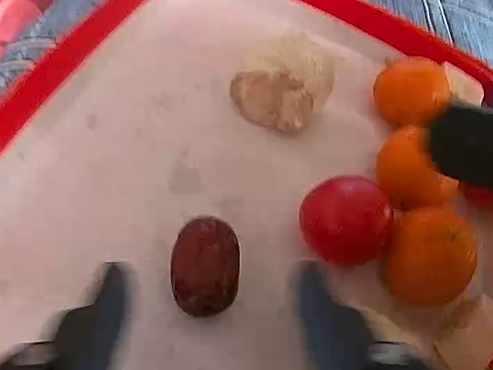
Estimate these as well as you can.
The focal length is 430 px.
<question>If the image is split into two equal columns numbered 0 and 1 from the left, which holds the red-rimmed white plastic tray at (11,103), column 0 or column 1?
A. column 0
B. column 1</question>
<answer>A. column 0</answer>
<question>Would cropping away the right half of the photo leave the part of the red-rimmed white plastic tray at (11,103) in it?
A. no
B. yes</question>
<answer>B. yes</answer>
